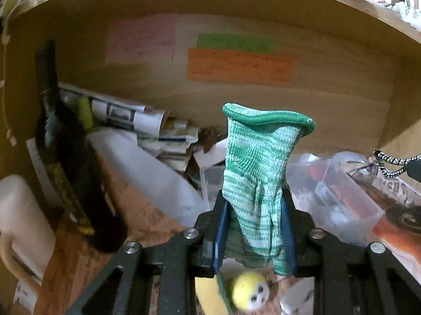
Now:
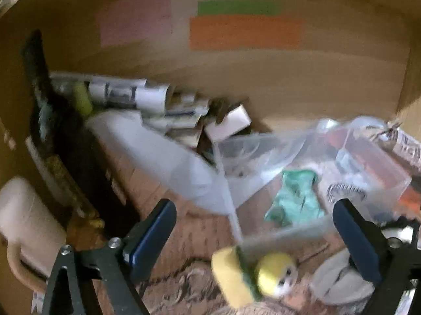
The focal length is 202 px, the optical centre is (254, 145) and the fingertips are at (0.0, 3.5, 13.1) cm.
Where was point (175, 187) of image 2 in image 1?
[163, 205]
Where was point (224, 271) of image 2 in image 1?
[202, 282]
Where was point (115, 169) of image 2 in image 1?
[109, 183]
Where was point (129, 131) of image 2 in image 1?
[125, 150]
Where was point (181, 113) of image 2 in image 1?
[174, 139]
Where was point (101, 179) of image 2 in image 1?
[96, 190]
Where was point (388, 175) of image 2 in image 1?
[363, 207]
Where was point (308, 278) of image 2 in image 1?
[279, 298]
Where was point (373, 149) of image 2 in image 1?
[350, 182]
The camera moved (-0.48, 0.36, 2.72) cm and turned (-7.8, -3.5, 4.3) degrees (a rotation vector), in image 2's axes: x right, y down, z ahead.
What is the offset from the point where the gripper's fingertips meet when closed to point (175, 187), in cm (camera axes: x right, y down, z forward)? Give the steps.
Match in image 1: (163, 205)
Lens distortion: too large to triangulate
Depth ≈ 26.2 cm
Right of the camera ≈ -11.0 cm
Down from the camera ≈ 5.8 cm
Offset = (right, down, depth) - fingertips = (-11.0, 5.8, 26.2) - (0.0, 3.5, 13.1) = (-11.0, 2.3, 13.1) cm
Between the fingers? no
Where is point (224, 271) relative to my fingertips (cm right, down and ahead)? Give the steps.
Match in image 1: (202, 282)
Lens distortion: too large to triangulate
Depth ≈ 15.0 cm
Right of the camera ≈ -2.6 cm
Down from the camera ≈ 11.0 cm
Offset = (right, down, depth) - fingertips = (-2.6, 11.0, 15.0) - (0.0, 3.5, 13.1) = (-2.6, 7.5, 1.9) cm
Between the fingers? no
